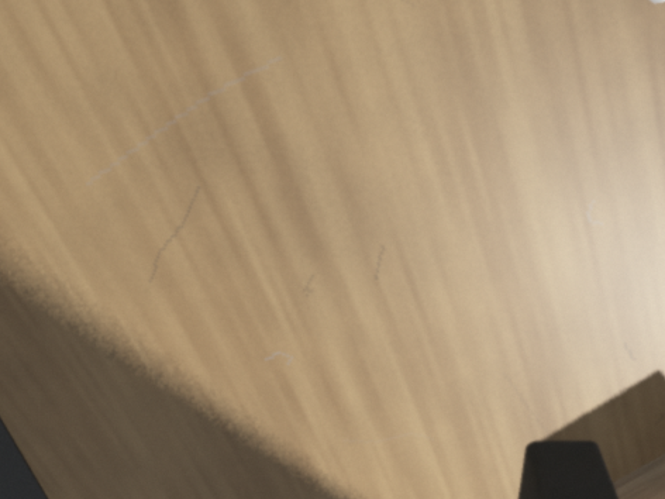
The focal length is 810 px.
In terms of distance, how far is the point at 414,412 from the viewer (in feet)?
0.67

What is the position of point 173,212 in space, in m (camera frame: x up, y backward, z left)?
(0.008, -0.176, 0.034)

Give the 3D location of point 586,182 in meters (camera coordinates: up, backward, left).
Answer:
(0.014, -0.170, -0.054)

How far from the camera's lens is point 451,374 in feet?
0.65

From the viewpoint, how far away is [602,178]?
0.17 meters

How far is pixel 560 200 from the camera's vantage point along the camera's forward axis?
0.17 metres

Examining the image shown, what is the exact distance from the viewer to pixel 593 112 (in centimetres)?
16.2

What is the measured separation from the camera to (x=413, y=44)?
15.6 cm

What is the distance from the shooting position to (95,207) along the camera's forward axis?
176mm

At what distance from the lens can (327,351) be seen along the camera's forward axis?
0.20m

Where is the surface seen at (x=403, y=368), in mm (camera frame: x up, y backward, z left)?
(-29, -197, -17)

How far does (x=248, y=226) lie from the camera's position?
0.18 metres

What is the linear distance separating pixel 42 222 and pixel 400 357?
0.09 metres
